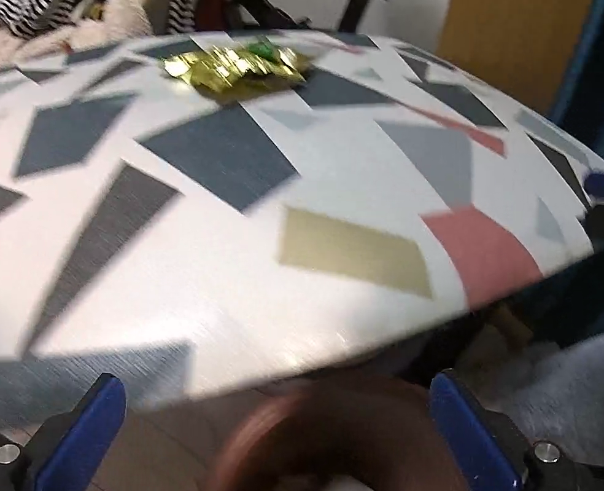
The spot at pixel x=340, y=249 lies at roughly 20.8 centimetres from the camera.
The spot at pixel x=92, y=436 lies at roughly 7.7 centimetres from the camera.
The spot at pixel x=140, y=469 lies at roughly 49.6 centimetres from the camera.
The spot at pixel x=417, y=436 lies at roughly 34.0 centimetres from the camera.
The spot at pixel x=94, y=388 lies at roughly 8.9 centimetres from the camera.
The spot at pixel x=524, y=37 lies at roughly 60.0 centimetres from the camera.
